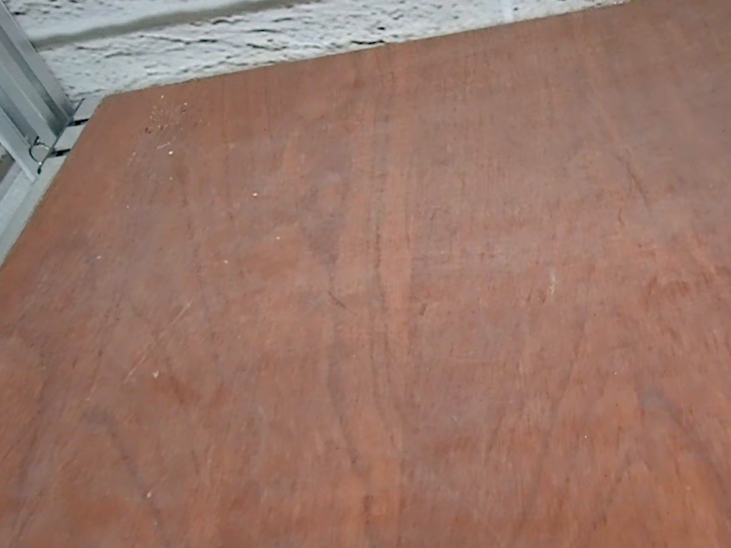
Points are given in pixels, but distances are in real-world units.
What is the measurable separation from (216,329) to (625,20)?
0.25 meters

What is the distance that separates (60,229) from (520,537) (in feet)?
0.88

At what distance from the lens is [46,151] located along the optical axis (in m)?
0.47

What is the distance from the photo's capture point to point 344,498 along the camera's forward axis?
0.671ft

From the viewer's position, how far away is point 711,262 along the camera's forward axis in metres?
0.22

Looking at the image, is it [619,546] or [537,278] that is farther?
[537,278]

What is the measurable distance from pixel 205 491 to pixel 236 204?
14.2 centimetres

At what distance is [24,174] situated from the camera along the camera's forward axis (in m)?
0.46

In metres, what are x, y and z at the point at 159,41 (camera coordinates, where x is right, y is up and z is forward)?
(-0.109, 0.123, 0.456)

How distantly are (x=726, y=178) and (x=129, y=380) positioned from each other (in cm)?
23.6

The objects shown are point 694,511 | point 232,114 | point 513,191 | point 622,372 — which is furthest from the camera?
point 232,114

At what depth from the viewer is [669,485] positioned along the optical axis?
0.547 ft

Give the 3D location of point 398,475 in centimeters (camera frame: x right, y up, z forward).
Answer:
(1.1, -5.7, 20.3)

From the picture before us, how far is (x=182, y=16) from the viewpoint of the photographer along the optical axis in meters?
0.44

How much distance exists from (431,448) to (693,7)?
0.28 meters

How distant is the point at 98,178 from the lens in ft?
1.27

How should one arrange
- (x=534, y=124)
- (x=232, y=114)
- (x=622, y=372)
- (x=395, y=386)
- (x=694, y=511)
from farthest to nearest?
(x=232, y=114)
(x=534, y=124)
(x=395, y=386)
(x=622, y=372)
(x=694, y=511)

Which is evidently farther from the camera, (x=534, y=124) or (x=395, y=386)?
(x=534, y=124)

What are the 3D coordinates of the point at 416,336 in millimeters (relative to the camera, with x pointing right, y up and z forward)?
(19, -21, 240)

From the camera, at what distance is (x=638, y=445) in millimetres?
179

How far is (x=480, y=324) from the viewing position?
233 mm

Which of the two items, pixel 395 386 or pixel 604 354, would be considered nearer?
pixel 604 354

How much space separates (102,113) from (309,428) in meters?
0.27
